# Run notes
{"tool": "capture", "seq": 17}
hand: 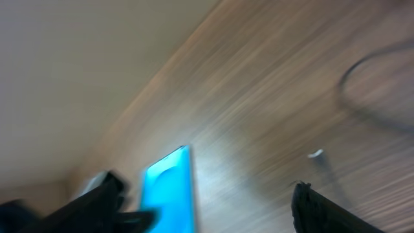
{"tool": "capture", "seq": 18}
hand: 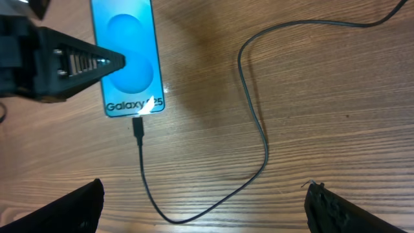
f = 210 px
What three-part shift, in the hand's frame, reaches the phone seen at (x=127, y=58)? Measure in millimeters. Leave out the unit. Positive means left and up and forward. 92, 31, 177
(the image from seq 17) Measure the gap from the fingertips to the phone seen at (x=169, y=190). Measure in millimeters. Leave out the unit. 124
